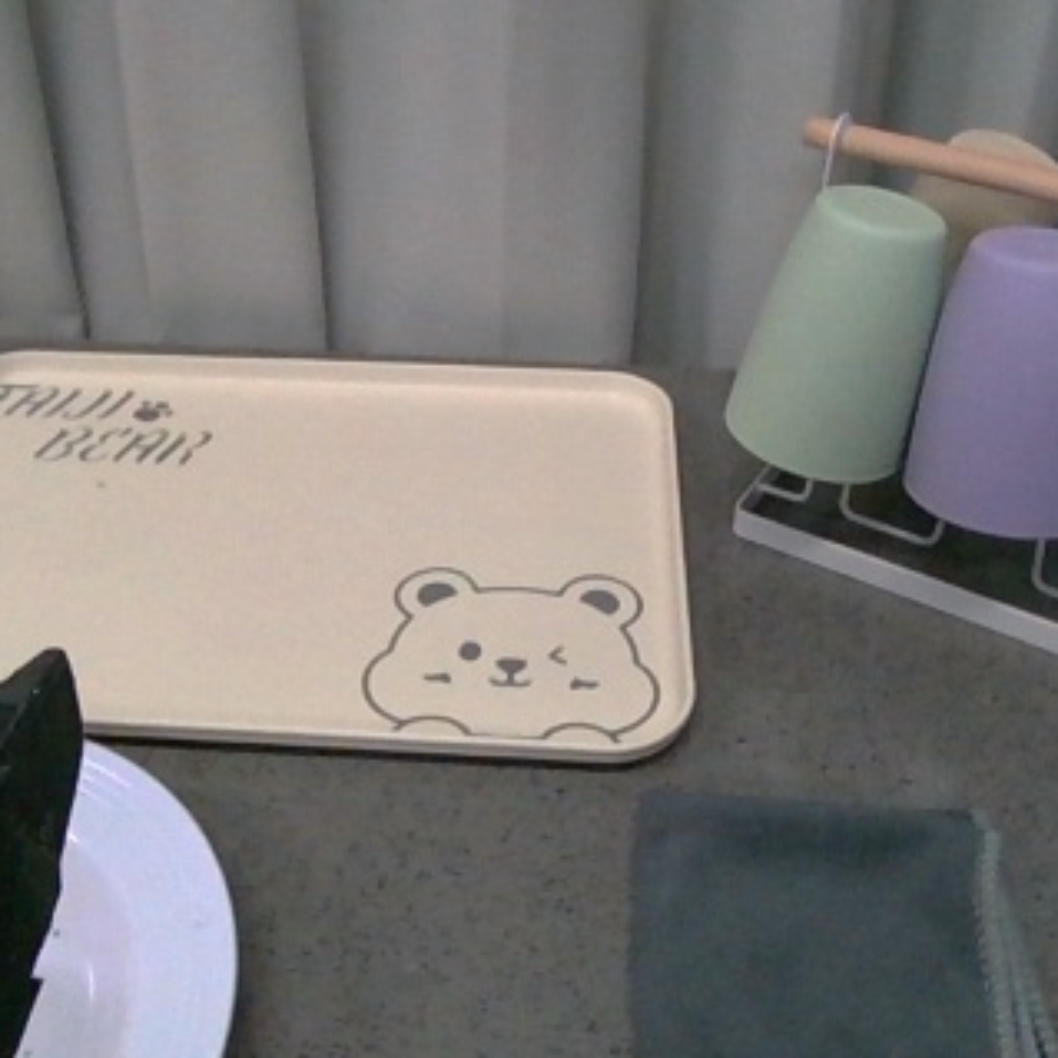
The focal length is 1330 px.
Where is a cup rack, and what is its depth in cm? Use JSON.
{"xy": [1046, 595], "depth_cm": 55.6}
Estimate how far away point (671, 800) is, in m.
0.458
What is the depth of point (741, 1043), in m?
0.381
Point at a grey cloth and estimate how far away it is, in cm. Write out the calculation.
Location: (834, 983)
Endpoints: (631, 980), (1033, 980)
Apparent size = 1033 - 631 = 402 px
True size ≈ 12.2 cm
Distance from the camera = focal length * true size / apparent size = 1330 * 12.2 / 402 = 40.4 cm
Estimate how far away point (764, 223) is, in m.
0.715
